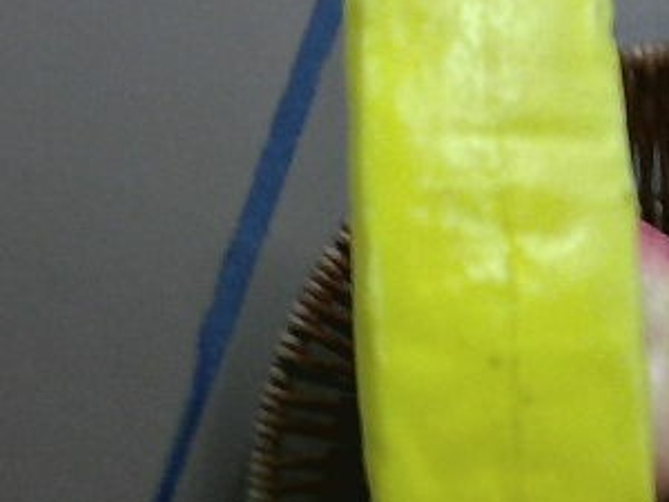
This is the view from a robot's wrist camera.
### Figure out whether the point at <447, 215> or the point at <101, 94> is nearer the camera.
point at <447, 215>

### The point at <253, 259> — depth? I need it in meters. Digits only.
0.319

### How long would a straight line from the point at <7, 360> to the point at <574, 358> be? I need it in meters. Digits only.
0.240

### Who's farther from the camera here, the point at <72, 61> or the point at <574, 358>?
point at <72, 61>

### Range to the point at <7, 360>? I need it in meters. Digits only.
0.326

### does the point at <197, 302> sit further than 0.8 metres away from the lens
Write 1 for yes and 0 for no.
0

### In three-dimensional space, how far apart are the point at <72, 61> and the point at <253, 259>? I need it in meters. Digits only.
0.089

